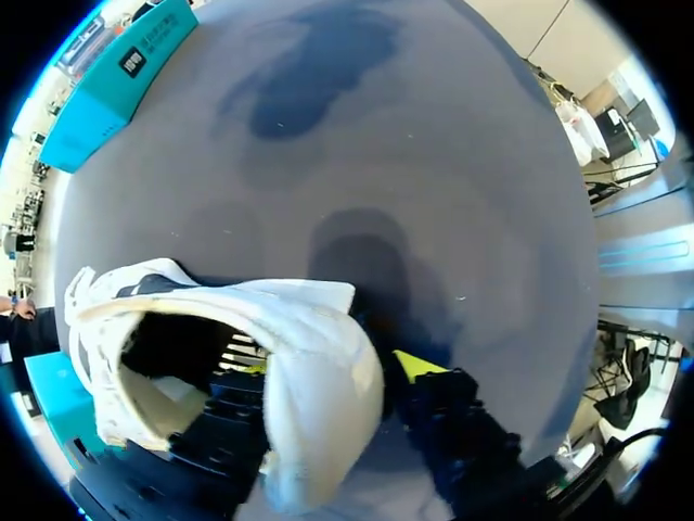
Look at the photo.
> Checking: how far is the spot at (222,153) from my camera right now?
16.6 cm
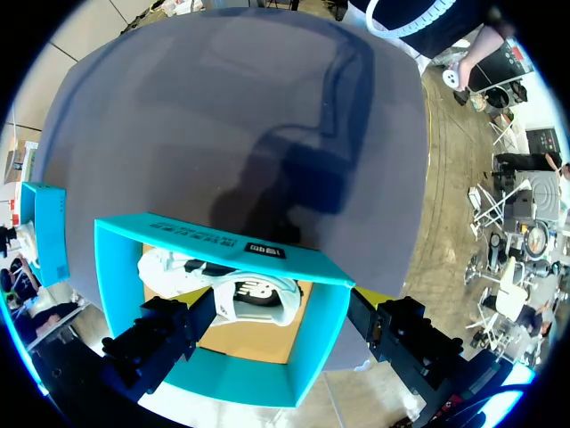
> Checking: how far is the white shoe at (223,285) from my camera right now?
22.5 cm
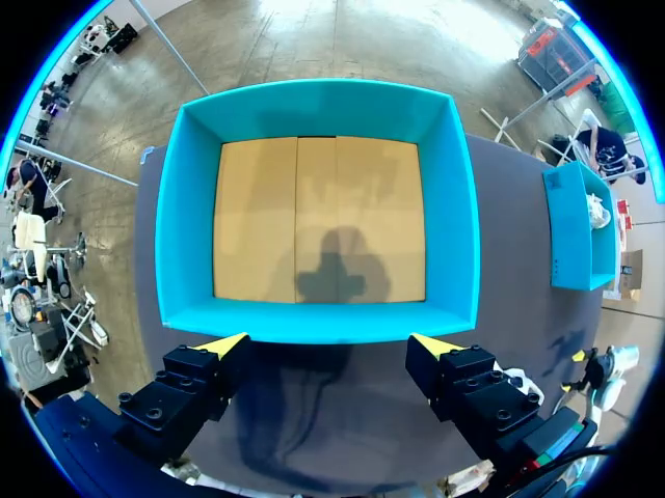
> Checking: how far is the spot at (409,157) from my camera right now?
33.9 cm
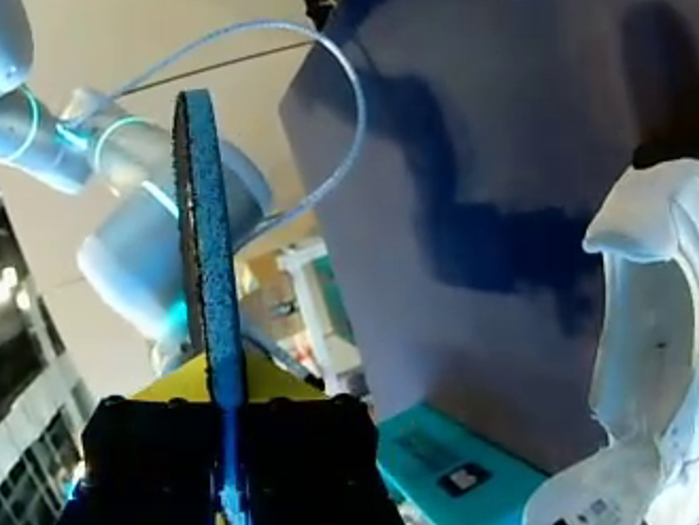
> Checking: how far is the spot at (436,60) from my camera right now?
42.0 cm
